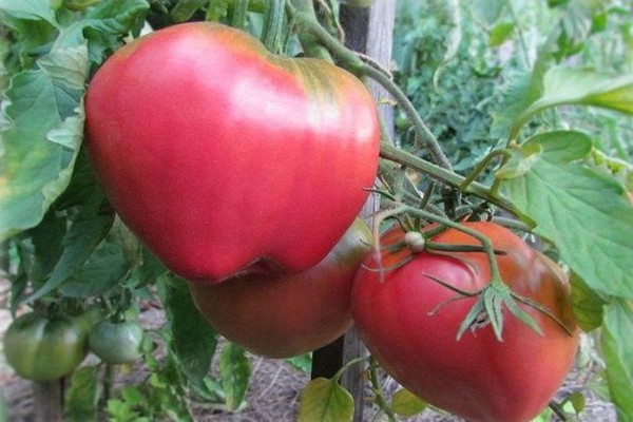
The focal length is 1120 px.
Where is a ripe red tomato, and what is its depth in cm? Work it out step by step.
Pixel: (229, 151)
Opposite edges: (85, 102), (366, 195)
Span in the image = sqrt((366 - 85)**2 + (195 - 102)**2) = 296 px
Real span ~ 10.6 cm
Distance from the camera = focal length * real span / span in the image = 1120 * 10.6 / 296 = 40.1 cm
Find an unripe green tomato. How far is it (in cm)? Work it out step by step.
Pixel: (116, 342)
Opposite edges: (89, 341), (141, 342)
Span in the image = sqrt((141 - 89)**2 + (342 - 341)**2) = 52 px
Real span ~ 4.9 cm
Distance from the camera = focal length * real span / span in the image = 1120 * 4.9 / 52 = 105.5 cm
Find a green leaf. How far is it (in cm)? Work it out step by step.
Pixel: (187, 329)
Opposite edges: (169, 274), (200, 383)
Span in the image = sqrt((200 - 169)**2 + (383 - 274)**2) = 113 px
Real span ~ 5.8 cm
Distance from the camera = focal length * real span / span in the image = 1120 * 5.8 / 113 = 57.5 cm
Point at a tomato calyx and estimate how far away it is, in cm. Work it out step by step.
Pixel: (495, 308)
Opposite edges: (424, 275), (572, 331)
Span in the image = sqrt((572 - 424)**2 + (331 - 275)**2) = 158 px
Real span ~ 5.8 cm
Distance from the camera = focal length * real span / span in the image = 1120 * 5.8 / 158 = 41.1 cm
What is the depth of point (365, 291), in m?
0.449
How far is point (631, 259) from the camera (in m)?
0.398
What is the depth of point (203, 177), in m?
0.393
